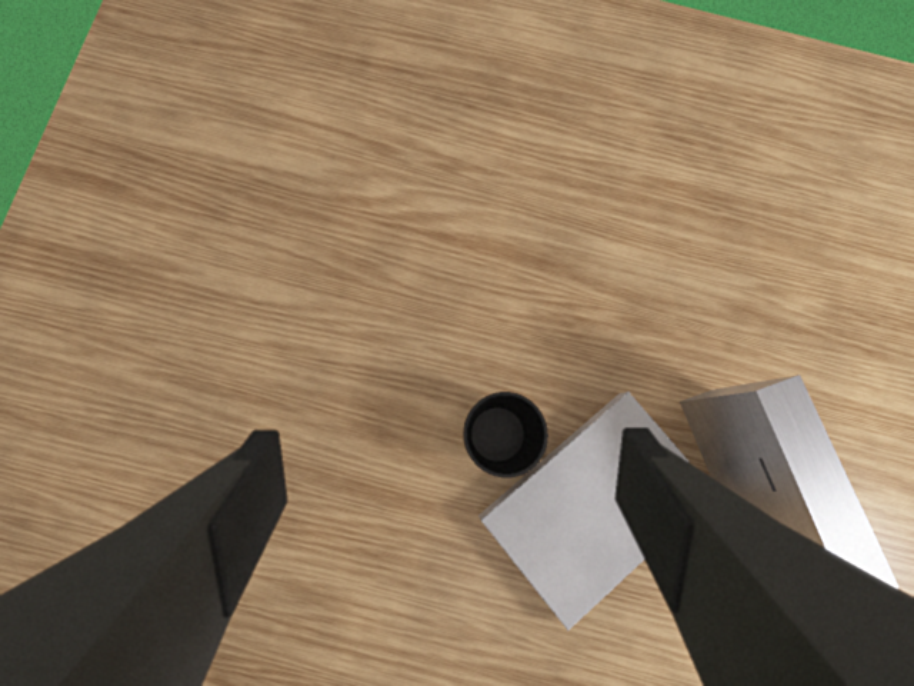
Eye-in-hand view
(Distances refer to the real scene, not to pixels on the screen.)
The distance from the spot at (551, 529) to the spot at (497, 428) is 8.1 cm.
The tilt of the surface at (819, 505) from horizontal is 0 deg.
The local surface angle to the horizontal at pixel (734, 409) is 90 deg.
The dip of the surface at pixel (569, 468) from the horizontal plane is 0 deg.
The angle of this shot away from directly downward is 10 deg.
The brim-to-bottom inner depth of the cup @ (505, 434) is 4.8 cm.
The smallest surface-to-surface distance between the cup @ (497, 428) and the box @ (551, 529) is 1.2 cm.
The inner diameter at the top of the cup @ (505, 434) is 5.2 cm.
